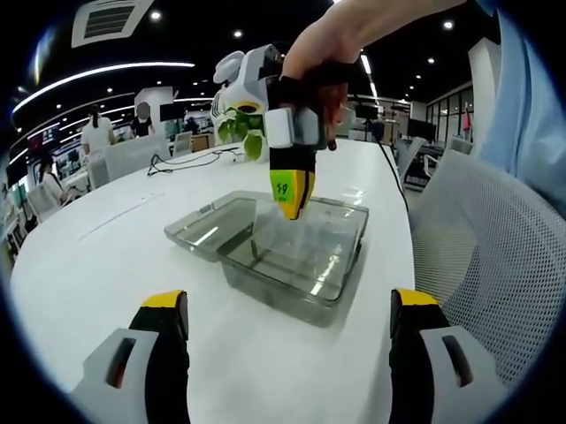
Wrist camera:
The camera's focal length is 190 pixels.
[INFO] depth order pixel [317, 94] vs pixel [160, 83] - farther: pixel [160, 83]
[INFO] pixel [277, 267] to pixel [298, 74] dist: 20 cm
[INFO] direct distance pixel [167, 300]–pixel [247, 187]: 39 cm
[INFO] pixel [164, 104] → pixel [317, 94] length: 393 cm
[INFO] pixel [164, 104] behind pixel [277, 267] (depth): 237 cm
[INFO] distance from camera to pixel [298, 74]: 13 cm
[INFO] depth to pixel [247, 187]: 45 cm
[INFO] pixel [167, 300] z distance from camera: 7 cm
